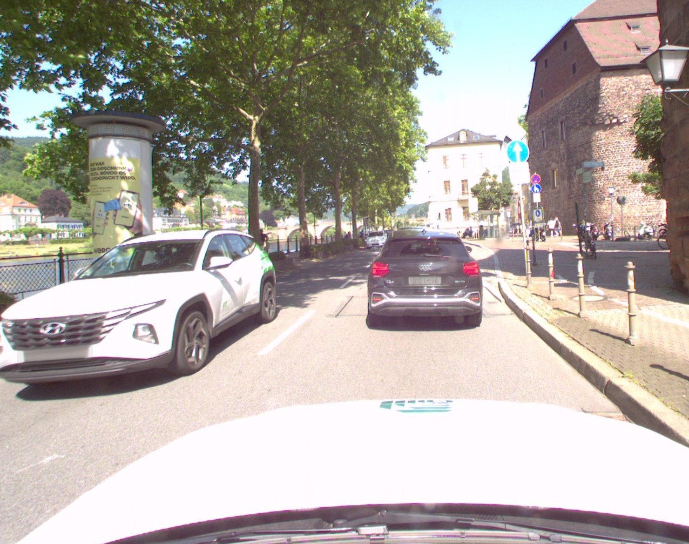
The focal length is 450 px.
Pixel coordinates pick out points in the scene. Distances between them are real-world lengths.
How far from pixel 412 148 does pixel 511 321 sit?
34324mm

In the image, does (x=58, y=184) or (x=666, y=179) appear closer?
(x=666, y=179)

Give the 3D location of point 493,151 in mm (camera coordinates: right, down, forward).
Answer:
(22567, -17732, 63937)

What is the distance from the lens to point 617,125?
1352 inches

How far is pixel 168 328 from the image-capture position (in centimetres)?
547

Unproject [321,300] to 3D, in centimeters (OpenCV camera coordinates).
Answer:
(-42, 58, 1006)

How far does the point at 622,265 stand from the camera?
38.2 ft

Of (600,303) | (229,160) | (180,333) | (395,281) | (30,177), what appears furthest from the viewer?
(229,160)

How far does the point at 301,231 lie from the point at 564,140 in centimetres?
2999

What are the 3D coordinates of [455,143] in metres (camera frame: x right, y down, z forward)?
(16.97, -19.10, 64.98)

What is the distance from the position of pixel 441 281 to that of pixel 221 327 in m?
3.00

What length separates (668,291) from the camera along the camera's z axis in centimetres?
727

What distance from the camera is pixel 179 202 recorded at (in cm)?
2302

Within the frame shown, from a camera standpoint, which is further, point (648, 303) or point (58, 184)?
point (58, 184)

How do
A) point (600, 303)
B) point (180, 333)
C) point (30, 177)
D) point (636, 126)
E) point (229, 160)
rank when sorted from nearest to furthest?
point (180, 333), point (600, 303), point (636, 126), point (30, 177), point (229, 160)

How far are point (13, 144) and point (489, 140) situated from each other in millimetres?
60777

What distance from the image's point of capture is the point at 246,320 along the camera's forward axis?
7.92 m

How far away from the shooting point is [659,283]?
8164mm

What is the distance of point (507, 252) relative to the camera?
20308 mm

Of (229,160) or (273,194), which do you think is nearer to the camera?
(229,160)

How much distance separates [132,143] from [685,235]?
11261 millimetres

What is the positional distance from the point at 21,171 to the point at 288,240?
60.4 ft

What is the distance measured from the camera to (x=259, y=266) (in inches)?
309
